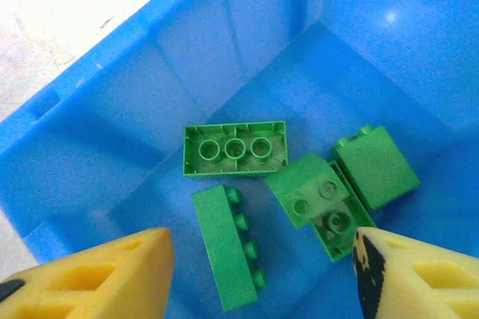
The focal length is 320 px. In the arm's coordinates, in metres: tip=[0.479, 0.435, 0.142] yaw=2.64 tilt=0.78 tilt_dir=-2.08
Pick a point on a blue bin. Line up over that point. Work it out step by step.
Blue bin: at (245, 17)
Going straight down, the gripper lands at: (262, 237)
Offset right in the image ≈ -0.007 m
Offset up in the image ≈ 0.111 m
Image right, in the arm's axes = (cos(yaw), sin(yaw)) = (cos(2.64), sin(2.64)) = (-0.877, 0.481)
Image up, in the arm's axes = (-sin(yaw), cos(yaw)) = (-0.481, -0.877)
Move = offset right × image right + offset up × image up = -0.007 × (-0.877, 0.481) + 0.111 × (-0.481, -0.877) = (-0.047, -0.101) m
New position = tip + move = (0.479, 0.435) + (-0.047, -0.101) = (0.432, 0.334) m
Length of the move = √((-0.047)² + (-0.101)²) = 0.111 m
Lined up already (within 0.02 m)? 0.111 ≥ 0.02, so no
